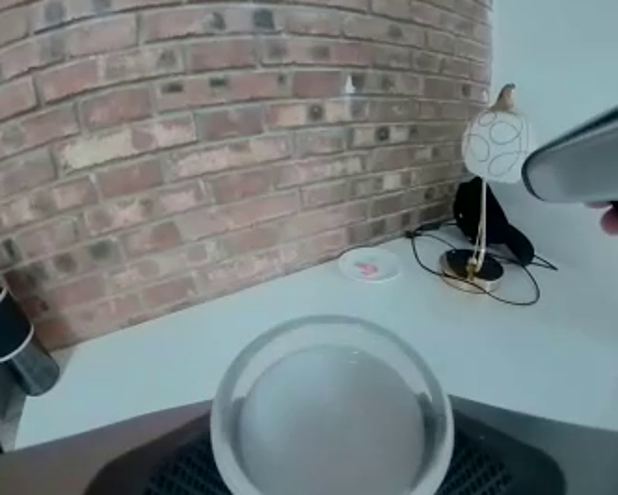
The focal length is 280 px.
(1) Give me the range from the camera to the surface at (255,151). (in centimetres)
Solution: about 50.8cm
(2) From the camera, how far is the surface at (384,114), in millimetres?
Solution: about 595mm
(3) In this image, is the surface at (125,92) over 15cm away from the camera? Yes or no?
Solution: yes
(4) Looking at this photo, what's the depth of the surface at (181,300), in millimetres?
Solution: about 553mm
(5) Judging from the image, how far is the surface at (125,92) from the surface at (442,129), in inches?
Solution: about 28.4in
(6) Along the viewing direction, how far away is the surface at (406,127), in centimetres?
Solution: about 63.6cm
